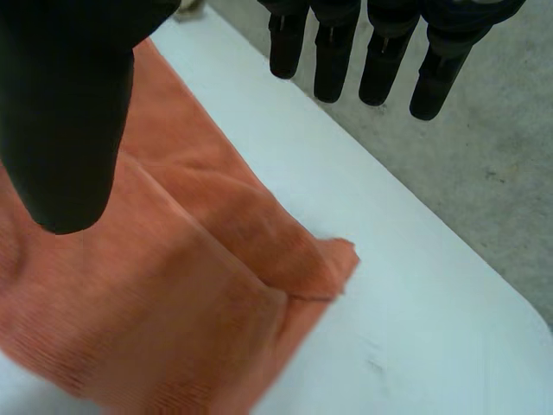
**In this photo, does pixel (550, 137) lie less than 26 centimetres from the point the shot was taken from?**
nope

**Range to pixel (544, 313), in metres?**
0.531 metres

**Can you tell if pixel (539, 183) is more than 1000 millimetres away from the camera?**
nope

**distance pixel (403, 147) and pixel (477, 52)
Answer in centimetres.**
17.0 centimetres

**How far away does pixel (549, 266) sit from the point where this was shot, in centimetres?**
51.0 centimetres

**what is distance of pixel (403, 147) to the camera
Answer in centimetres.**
57.9 centimetres

